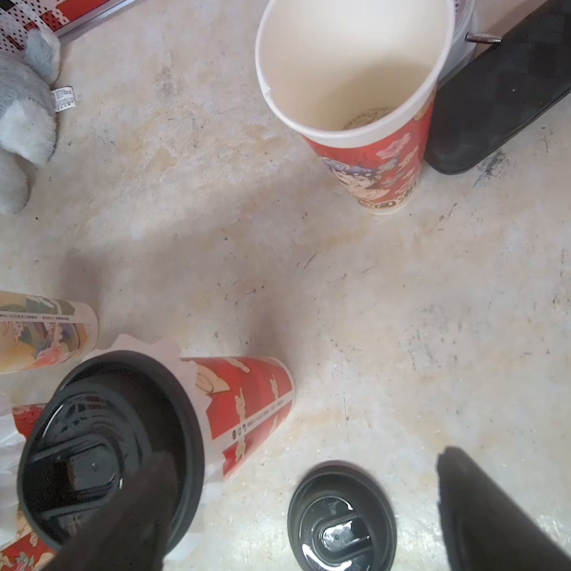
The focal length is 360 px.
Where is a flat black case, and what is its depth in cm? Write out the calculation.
Location: (529, 75)
Edges: (495, 42), (547, 109)
Apparent size = √((547 − 495)² + (109 − 42)²) = 85 px
Real size ≈ 6.1 cm
Distance = focal length × real size / apparent size = 360 × 6.1 / 85 = 25.8 cm
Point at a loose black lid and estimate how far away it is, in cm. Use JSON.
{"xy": [340, 529], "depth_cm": 28.3}
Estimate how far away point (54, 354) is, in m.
0.353
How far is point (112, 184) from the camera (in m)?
0.415
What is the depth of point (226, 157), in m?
0.374
